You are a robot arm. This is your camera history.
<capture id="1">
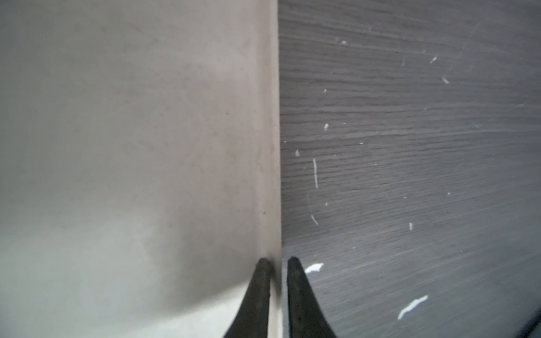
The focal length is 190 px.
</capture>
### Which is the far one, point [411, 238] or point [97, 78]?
Point [411, 238]

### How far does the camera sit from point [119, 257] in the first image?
7.6 cm

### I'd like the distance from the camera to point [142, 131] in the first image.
7.3 cm

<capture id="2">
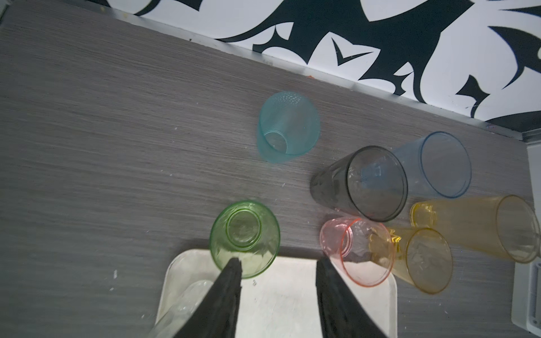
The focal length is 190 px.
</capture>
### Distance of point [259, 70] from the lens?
36.0 cm

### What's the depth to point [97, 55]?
30.7 cm

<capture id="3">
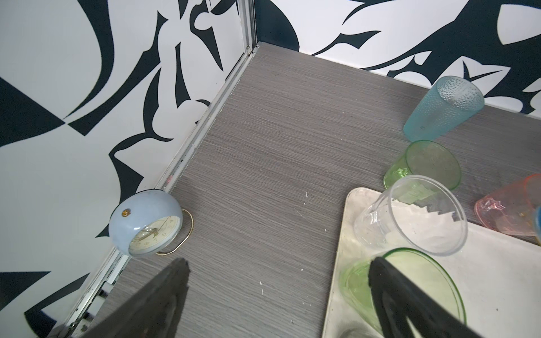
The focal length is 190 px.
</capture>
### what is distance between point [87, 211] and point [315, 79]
52.0 cm

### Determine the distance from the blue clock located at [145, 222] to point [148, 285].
21.3 cm

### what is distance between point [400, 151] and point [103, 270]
60.9 cm

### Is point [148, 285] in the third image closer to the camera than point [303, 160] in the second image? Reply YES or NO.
YES

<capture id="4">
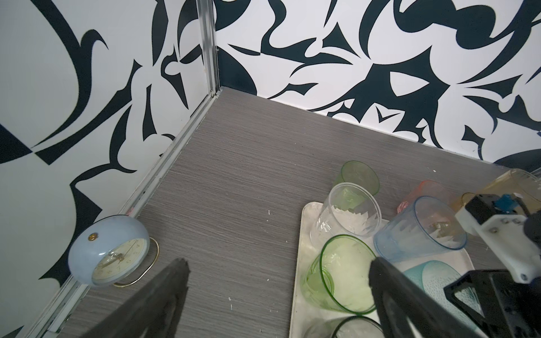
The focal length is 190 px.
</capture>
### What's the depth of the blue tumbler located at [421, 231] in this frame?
28.2 cm

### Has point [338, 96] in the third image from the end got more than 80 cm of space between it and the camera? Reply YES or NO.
NO

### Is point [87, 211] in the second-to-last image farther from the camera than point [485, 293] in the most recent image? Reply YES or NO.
YES

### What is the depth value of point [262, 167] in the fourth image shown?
46.9 cm

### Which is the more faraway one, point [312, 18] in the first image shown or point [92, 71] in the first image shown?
Point [312, 18] in the first image shown

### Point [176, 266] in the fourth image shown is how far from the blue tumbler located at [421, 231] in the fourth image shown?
33.3 cm

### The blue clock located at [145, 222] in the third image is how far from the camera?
24.6 cm

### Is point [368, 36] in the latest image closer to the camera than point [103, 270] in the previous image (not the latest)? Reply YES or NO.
NO

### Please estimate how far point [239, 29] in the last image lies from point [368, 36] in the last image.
34.0 cm

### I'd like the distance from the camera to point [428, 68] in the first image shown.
11.6 cm

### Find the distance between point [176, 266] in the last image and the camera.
8.7 cm

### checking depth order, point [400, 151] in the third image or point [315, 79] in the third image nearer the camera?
Point [400, 151] in the third image

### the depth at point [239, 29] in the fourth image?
52.1 cm

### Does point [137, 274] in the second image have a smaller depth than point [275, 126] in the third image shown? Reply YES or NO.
YES

